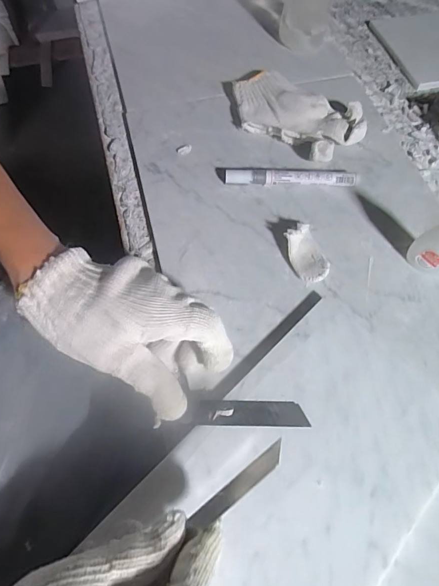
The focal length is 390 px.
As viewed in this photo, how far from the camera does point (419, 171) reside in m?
0.431

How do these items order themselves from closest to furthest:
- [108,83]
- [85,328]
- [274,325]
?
[85,328] → [274,325] → [108,83]

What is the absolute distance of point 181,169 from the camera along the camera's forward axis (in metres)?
0.415

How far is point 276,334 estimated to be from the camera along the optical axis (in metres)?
0.341

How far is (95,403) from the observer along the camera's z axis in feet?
1.153

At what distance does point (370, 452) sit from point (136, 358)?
18.6cm

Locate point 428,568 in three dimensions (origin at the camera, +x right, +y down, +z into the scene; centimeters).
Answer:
(14.4, 18.6, 28.3)

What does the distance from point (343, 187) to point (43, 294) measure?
30.9 cm

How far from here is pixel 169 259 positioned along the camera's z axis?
0.374 m

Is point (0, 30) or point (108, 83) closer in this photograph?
point (108, 83)

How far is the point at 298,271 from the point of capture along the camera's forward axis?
0.365 m

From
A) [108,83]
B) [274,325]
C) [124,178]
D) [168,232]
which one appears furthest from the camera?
[108,83]

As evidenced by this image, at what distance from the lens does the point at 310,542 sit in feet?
0.909

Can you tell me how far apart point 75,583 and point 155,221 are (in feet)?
0.913

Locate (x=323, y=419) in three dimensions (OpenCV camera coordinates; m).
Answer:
(0.081, 0.095, 0.309)

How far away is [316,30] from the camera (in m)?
0.474

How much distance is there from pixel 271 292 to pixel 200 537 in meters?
0.192

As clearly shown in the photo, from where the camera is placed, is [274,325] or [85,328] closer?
[85,328]

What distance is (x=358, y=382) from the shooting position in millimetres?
323

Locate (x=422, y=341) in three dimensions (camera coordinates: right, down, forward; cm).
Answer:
(18.2, 4.2, 34.5)

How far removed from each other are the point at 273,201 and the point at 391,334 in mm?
174

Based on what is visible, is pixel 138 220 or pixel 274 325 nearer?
pixel 274 325

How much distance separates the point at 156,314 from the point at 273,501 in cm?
15.3
